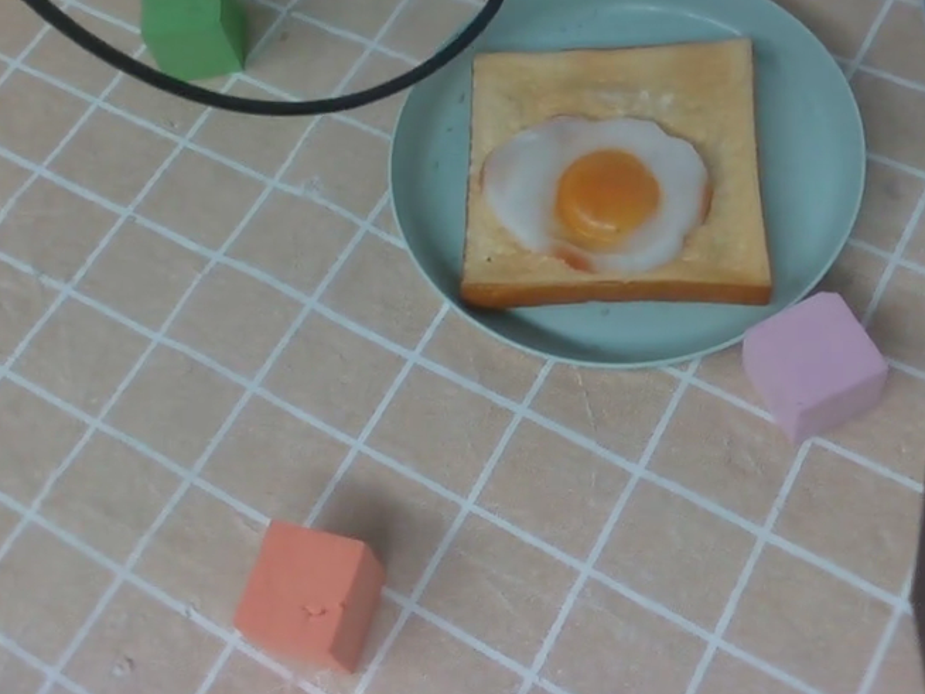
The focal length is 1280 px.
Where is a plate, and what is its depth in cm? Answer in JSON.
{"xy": [628, 4], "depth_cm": 55.8}
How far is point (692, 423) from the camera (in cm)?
46.8
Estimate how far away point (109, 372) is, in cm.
50.6
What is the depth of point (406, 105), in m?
0.53
